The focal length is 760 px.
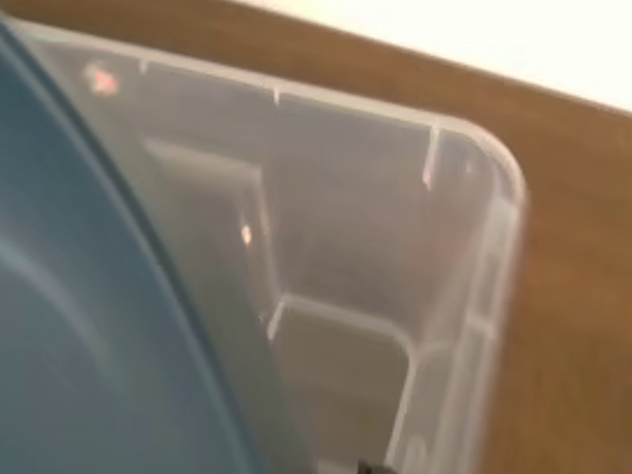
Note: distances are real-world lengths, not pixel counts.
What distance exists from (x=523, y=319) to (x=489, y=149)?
0.147 m

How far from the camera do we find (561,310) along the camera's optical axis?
376 mm

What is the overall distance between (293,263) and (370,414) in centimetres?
7.8

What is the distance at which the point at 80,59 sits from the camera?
0.939ft

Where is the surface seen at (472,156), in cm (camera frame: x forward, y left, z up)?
(25.8, -5.4, 2.7)

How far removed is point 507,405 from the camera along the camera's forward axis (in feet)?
1.146

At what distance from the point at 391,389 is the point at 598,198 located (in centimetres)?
16.3

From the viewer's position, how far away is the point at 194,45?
1.581ft

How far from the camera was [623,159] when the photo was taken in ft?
1.408

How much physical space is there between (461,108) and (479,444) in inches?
8.11

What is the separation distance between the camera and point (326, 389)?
1.156 ft

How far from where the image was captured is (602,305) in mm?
377

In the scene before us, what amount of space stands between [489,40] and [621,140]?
0.318 ft

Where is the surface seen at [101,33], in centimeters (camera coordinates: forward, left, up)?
(48.8, 14.0, 13.2)

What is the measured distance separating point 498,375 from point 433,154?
13.6cm

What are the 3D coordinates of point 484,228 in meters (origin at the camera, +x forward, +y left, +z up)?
(0.250, -0.056, 0.003)

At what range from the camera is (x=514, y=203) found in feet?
0.813

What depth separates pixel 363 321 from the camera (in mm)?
369
